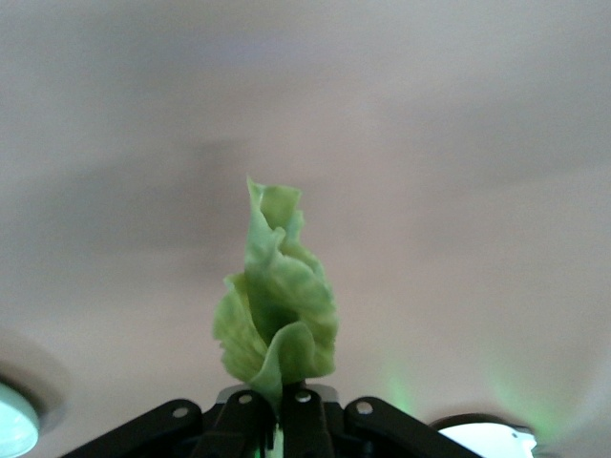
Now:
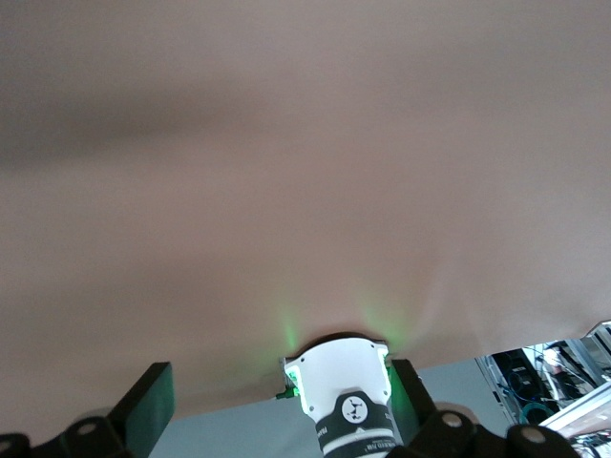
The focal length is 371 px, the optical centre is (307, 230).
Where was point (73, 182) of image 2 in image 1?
[163, 234]
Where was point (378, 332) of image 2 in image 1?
[519, 416]
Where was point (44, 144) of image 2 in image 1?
[133, 191]
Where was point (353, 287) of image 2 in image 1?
[491, 360]
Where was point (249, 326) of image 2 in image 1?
hidden
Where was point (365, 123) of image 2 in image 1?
[525, 142]
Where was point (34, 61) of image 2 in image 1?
[125, 95]
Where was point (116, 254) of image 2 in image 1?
[208, 316]
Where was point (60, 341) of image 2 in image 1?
[149, 408]
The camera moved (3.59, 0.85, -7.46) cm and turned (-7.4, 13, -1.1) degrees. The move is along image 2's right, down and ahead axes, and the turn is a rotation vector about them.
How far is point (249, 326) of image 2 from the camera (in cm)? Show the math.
Same point in image 1: hidden, so can't triangulate
Depth ≈ 54.3 cm
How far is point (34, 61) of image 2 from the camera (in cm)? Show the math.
Same point in image 1: (125, 95)
Lens distortion: small
With the camera's turn undone = (125, 95) rotated by (7.4, -13, 1.1) degrees = (-9, 4)
Disparity in y = 4 - 61 = -57 px
Pixels from centre = 4 - 230 = -226 px
Depth = (focal length * move down - pixels from centre * move ahead) / disparity = (371 * 0.85 - (-226) * (-7.46)) / (-57) = (315.35 - 1685.96) / (-57) = -1370.61 / (-57) = 24.0 cm
